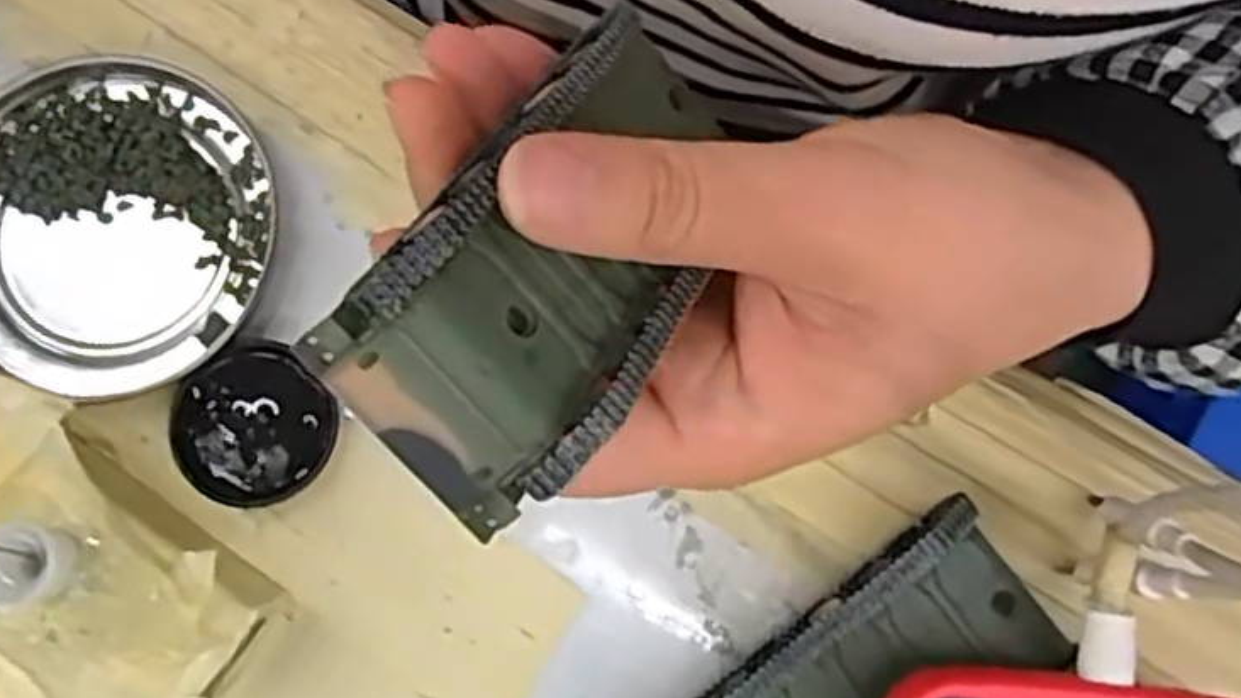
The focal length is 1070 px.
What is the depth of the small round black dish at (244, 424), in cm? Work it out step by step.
Edge pixels: (168, 424), (341, 424)
Real size ~ 3.9 cm
Size in pixels = 341 - 168 = 173 px
Depth = focal length * real size / size in pixels = 1070 * 3.9 / 173 = 24.1 cm
